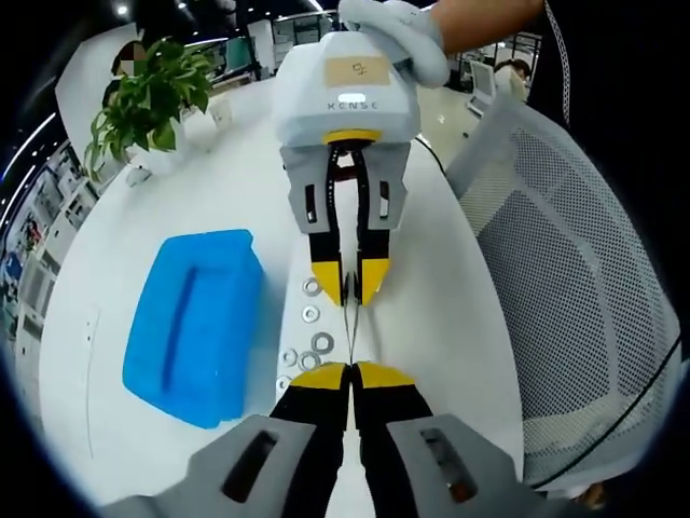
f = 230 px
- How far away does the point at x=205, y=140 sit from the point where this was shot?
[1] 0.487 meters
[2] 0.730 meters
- [1] 0.487 meters
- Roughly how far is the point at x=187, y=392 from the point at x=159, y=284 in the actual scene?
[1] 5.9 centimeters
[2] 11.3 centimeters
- [2] 11.3 centimeters
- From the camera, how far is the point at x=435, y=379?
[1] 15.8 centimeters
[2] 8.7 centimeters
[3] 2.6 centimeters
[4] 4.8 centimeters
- [1] 15.8 centimeters
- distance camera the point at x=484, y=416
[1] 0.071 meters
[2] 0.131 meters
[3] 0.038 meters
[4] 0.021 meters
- [2] 0.131 meters
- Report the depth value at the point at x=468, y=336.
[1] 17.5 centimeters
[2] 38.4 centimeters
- [1] 17.5 centimeters
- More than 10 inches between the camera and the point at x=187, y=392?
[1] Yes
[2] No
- [2] No
